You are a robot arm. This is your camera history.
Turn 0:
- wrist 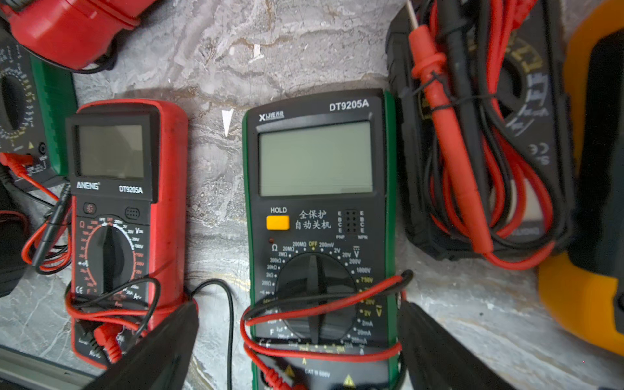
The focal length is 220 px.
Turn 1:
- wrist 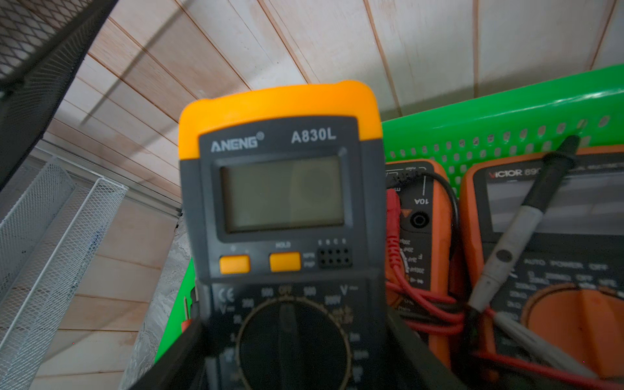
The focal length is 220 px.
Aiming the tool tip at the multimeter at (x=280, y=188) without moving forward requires 1cm to the left and 6cm up.
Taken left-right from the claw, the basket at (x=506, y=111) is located 12cm to the right.
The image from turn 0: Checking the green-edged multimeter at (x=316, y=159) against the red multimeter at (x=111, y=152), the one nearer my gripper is the green-edged multimeter.
